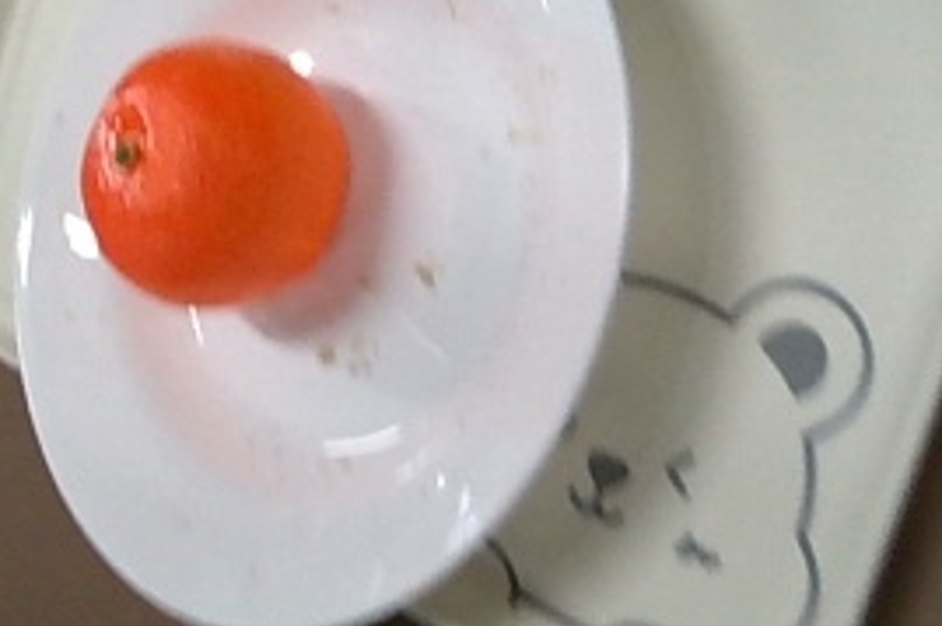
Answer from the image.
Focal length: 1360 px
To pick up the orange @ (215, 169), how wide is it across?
I'd estimate 7.3 centimetres.

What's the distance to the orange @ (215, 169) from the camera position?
About 34.9 centimetres from the camera.

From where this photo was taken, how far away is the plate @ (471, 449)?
It's about 33.5 centimetres away.

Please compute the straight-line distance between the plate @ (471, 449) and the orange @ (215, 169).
roughly 9.6 centimetres

